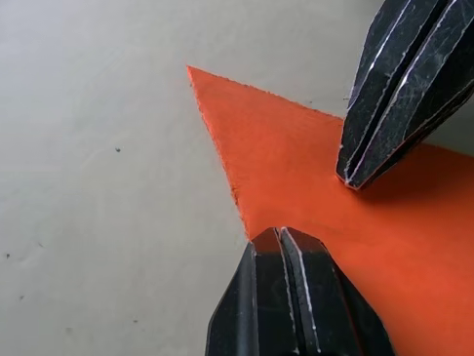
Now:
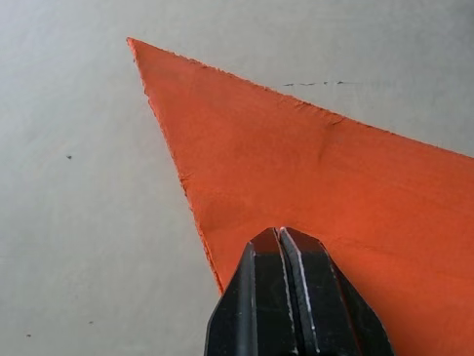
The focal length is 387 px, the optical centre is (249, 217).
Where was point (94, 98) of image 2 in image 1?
[144, 94]
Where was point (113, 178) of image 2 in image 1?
[162, 174]
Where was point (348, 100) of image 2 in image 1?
hidden
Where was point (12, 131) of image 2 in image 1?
[59, 120]
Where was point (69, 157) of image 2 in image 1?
[118, 150]
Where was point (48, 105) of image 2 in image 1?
[97, 97]
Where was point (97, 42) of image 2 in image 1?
[149, 39]
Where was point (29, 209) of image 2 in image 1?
[73, 199]
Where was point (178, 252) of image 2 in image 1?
[229, 254]
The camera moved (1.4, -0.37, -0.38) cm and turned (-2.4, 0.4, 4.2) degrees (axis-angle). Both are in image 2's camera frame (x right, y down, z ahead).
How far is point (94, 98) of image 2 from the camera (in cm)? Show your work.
Same point in image 1: (144, 94)
Lens distortion: small
Corrected for the turn = (144, 94) rotated by (2.4, -0.4, -4.2) degrees = (130, 84)
Parallax in x = 130 - 94 = 36 px
Pixels from centre = 130 - 249 = -119 px
Depth = (focal length · move right - pixels from centre · move ahead) / parallax = (387 · 1.4 - (-119) · (-0.38)) / 36 = (541.8 - 45.22) / 36 = 496.58 / 36 = 13.8 cm
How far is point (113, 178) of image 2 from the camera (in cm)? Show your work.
Same point in image 1: (162, 174)
Lens distortion: small
Corrected for the turn = (162, 174) rotated by (2.4, -0.4, -4.2) degrees = (155, 164)
Parallax in x = 155 - 113 = 42 px
Pixels from centre = 155 - 249 = -94 px
Depth = (focal length · move right - pixels from centre · move ahead) / parallax = (387 · 1.4 - (-94) · (-0.38)) / 42 = (541.8 - 35.72) / 42 = 506.08 / 42 = 12.0 cm
